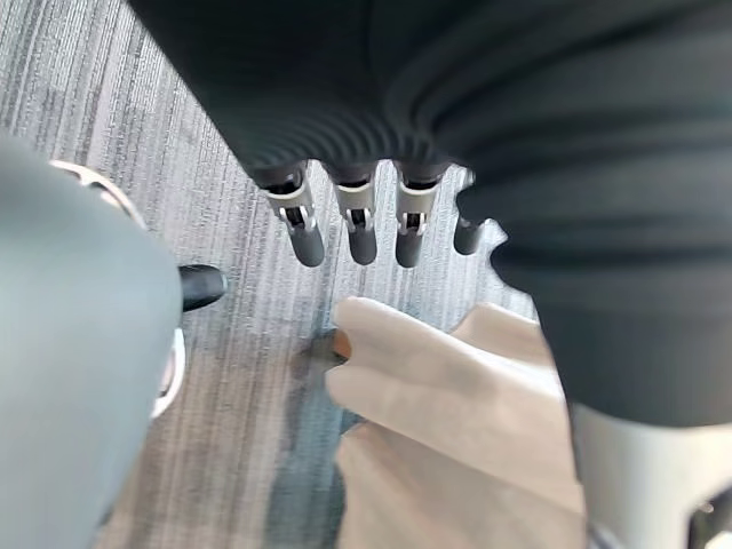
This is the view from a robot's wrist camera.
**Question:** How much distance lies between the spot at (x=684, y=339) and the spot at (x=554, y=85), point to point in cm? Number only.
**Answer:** 4.5

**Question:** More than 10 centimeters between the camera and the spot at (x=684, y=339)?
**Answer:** no

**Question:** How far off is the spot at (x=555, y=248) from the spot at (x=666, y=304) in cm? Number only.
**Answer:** 1.8

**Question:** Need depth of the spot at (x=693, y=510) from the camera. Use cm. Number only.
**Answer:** 7.3

